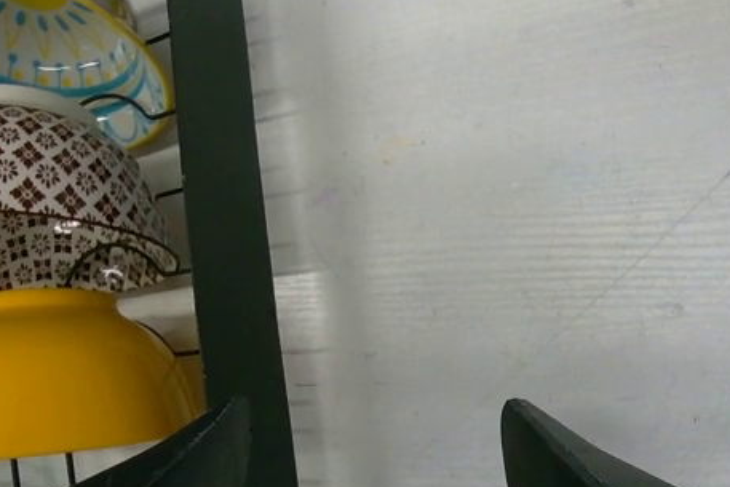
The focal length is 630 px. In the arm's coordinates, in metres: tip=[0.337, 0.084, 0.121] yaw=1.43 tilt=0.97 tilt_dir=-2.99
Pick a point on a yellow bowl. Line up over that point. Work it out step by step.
Yellow bowl: at (45, 372)
Going straight down, the gripper lands at: (481, 394)
Error right in the picture ≈ -0.121 m
Error up in the picture ≈ 0.008 m
Picture right, in the arm's axes = (cos(yaw), sin(yaw)) = (cos(1.43), sin(1.43)) = (0.140, 0.990)
Picture up, in the arm's axes = (-sin(yaw), cos(yaw)) = (-0.990, 0.140)
Move = error right × picture right + error up × picture up = -0.121 × (0.140, 0.990) + 0.008 × (-0.990, 0.140) = (-0.025, -0.119) m
Goal = tip + move = (0.337, 0.084) + (-0.025, -0.119) = (0.312, -0.035) m
Distance to move = √((-0.025)² + (-0.119)²) = 0.122 m
Lined up to begin with (within 0.02 m)? 0.122 ≥ 0.02, so no
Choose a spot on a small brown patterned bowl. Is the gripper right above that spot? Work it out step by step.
Small brown patterned bowl: at (3, 192)
Going straight down, the gripper lands at: (481, 394)
Error right in the picture ≈ -0.124 m
Error up in the picture ≈ 0.065 m
Picture right, in the arm's axes = (cos(yaw), sin(yaw)) = (cos(1.43), sin(1.43)) = (0.140, 0.990)
Picture up, in the arm's axes = (-sin(yaw), cos(yaw)) = (-0.990, 0.140)
Move = error right × picture right + error up × picture up = -0.124 × (0.140, 0.990) + 0.065 × (-0.990, 0.140) = (-0.082, -0.114) m
Goal = tip + move = (0.337, 0.084) + (-0.082, -0.114) = (0.255, -0.030) m
Distance to move = √((-0.082)² + (-0.114)²) = 0.140 m
Lined up (within 0.02 m)? 0.140 ≥ 0.02, so no
